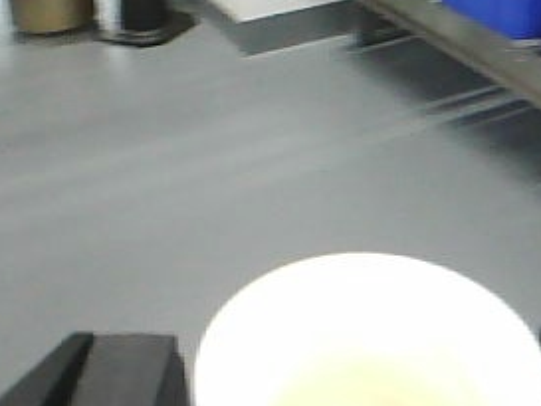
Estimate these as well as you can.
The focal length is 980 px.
Q: Report the depth value at the surface at column 300, row 153. (in m)
A: 2.37 meters
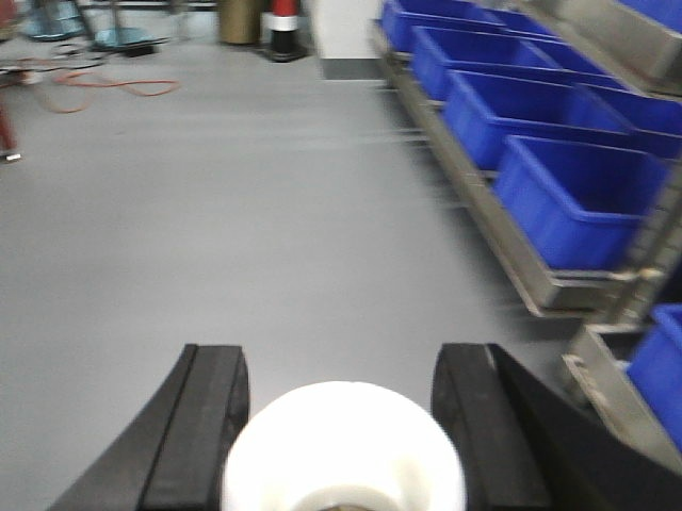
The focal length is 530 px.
Q: Report the depth value at the surface at column 273, row 251. (in m)
A: 1.74 meters
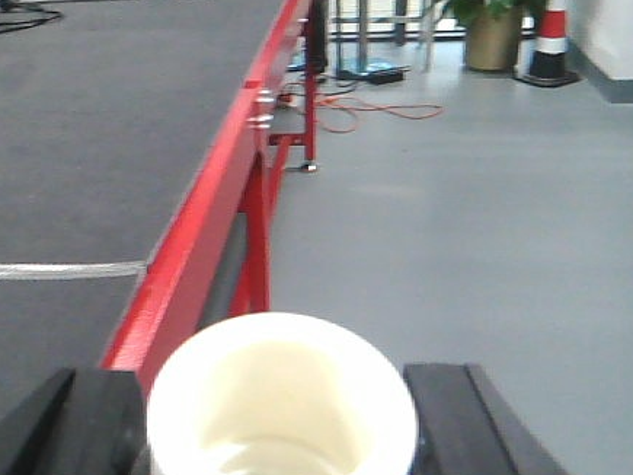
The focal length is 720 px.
Q: Report the depth value at the surface at column 121, row 464. (in m)
A: 0.10 meters
